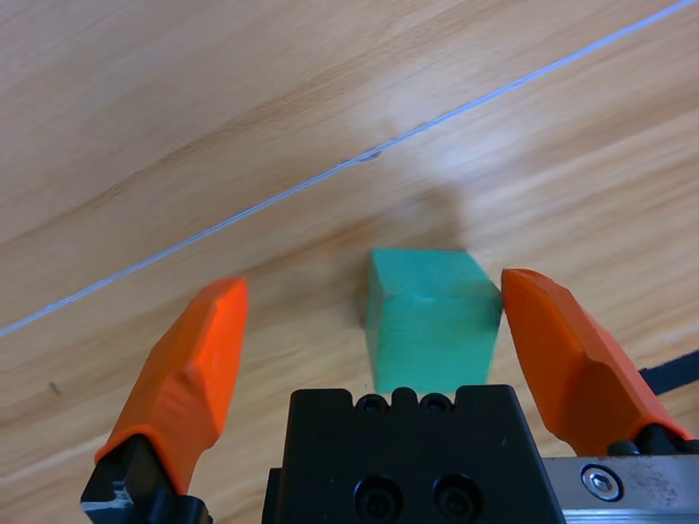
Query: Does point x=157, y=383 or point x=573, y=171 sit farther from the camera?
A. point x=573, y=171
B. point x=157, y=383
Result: A
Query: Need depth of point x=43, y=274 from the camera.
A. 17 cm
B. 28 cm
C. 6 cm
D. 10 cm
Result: A
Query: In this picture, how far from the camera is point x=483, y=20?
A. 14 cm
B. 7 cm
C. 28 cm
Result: A
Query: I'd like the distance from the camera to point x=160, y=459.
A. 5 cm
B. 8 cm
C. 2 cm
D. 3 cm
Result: B
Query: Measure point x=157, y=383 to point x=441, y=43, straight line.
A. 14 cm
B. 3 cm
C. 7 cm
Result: A
